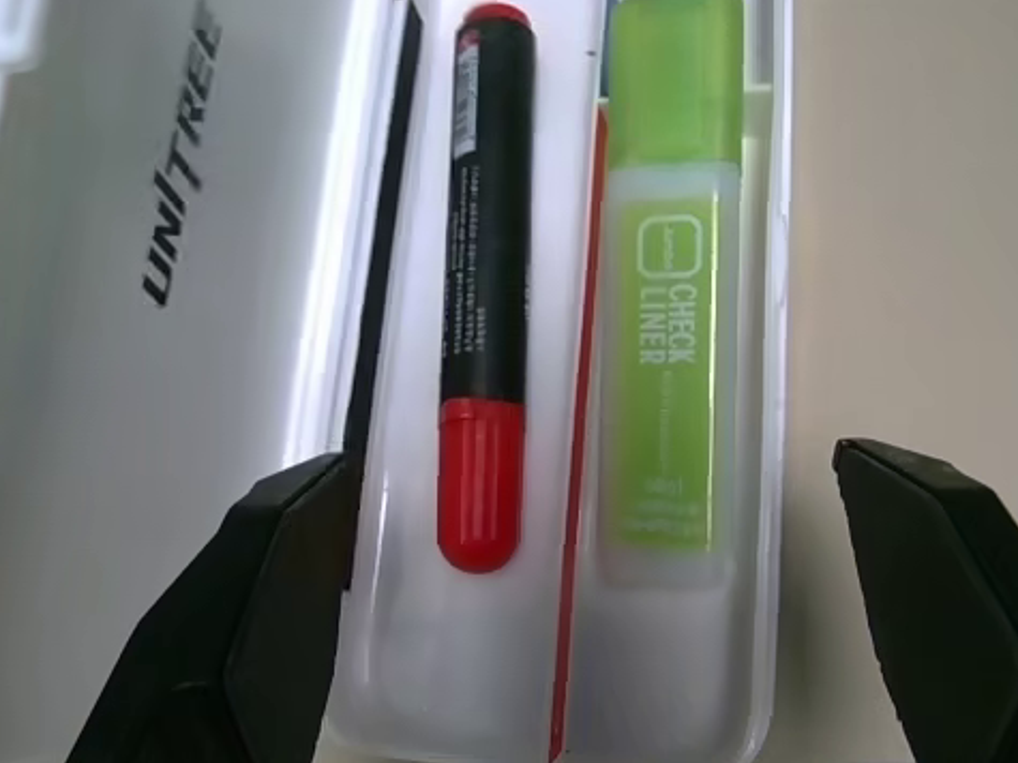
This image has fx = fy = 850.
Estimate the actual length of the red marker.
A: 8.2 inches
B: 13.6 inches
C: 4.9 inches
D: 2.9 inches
C: 4.9 inches
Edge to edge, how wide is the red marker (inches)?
0.6 inches.
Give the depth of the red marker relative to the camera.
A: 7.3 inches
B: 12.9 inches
A: 7.3 inches
